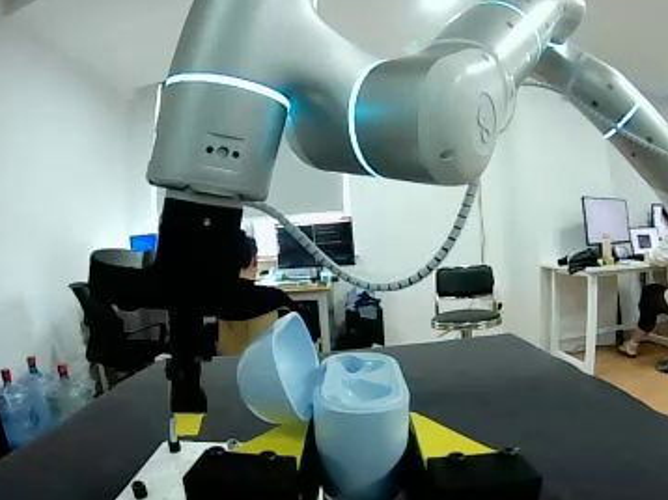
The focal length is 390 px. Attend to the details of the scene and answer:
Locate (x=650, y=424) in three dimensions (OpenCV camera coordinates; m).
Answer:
(0.294, 0.161, 0.252)

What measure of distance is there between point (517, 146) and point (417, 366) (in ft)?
8.392

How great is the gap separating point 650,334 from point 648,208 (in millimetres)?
1071

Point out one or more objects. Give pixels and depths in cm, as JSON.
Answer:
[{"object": "open case", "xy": [351, 418], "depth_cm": 9.2}]

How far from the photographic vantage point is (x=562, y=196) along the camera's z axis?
2.521 m

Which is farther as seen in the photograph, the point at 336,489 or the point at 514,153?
the point at 514,153

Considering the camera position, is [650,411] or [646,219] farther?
[646,219]

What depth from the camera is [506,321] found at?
2684 millimetres

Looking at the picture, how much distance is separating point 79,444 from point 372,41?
2.987 metres

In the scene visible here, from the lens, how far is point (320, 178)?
113.82 inches

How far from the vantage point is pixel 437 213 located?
2762 millimetres

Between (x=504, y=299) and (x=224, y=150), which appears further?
(x=504, y=299)

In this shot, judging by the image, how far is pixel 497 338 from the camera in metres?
0.672

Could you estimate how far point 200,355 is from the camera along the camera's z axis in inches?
10.36

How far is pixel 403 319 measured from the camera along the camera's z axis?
273.5cm

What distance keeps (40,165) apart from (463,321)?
2.656 meters

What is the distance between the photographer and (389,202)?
279.5 cm

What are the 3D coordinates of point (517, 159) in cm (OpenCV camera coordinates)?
(133.7, -68.1, 261.4)
